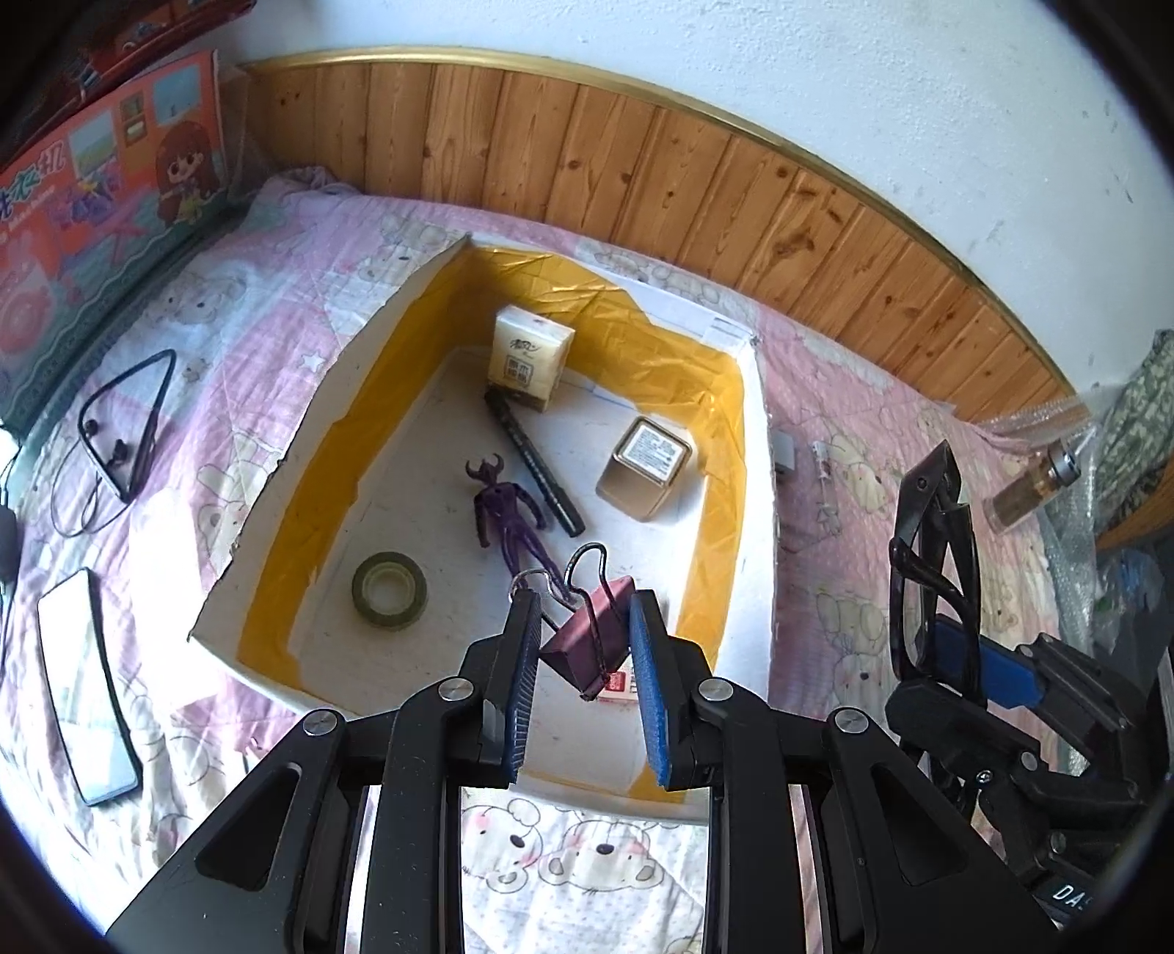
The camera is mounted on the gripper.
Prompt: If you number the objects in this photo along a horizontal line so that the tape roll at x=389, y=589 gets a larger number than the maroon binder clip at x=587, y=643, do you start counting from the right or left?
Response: right

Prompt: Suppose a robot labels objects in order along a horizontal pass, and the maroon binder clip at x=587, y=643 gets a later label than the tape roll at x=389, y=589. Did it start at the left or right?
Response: left

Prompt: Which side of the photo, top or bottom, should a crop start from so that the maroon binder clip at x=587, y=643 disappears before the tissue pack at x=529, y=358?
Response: bottom

